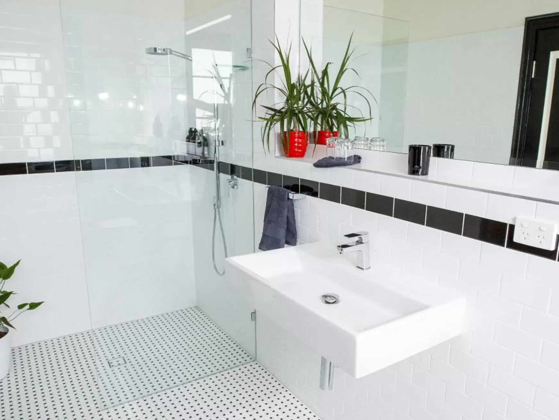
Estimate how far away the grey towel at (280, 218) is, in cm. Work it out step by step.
Opposite edges: (281, 186), (271, 250)
Actual span ≈ 34.3 cm
Span in the image = √((281 − 271)² + (250 − 186)²) = 65 px
Focal length ≈ 450 px
Distance from the camera = focal length × actual span ÷ span in the image = 450 × 34.3 ÷ 65 = 237.5 cm
